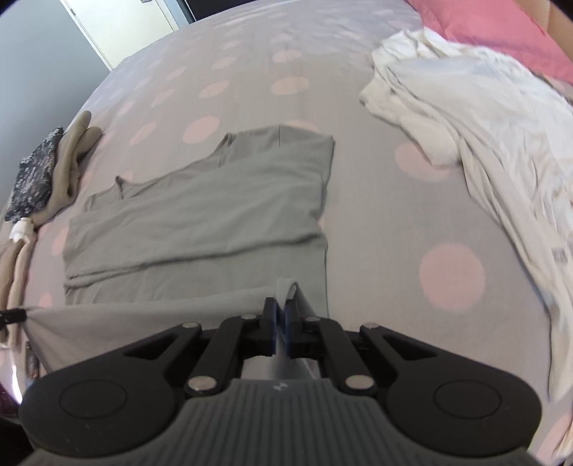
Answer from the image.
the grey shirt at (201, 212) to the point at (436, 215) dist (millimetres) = 298
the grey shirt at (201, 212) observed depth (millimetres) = 354
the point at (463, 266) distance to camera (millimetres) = 233
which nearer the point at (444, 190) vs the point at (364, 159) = point at (444, 190)
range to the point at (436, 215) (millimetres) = 266
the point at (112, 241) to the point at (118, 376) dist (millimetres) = 402
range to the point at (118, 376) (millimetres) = 52
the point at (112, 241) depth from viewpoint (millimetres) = 374
